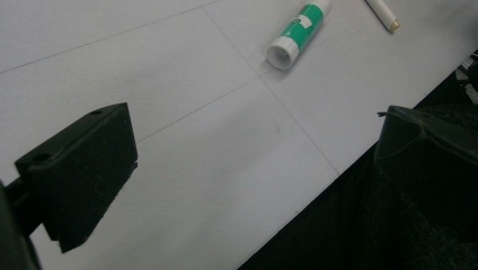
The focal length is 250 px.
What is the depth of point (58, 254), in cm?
13.2
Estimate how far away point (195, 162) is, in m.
0.17
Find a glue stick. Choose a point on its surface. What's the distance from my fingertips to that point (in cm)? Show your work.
Where the fingertips would meet: at (249, 124), depth ≈ 10.8 cm
Glue stick: at (298, 33), depth ≈ 21.4 cm
Forward = object depth − fingertip depth = 21.4 − 10.8 = 10.6 cm
Right of the fingertips ≈ 4.7 cm
Down from the fingertips ≈ -8.5 cm
Straight-line distance = √(forward² + right² + down²) = √(10.6² + 4.7² + (-8.5)²) = 14.4 cm
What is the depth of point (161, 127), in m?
0.18
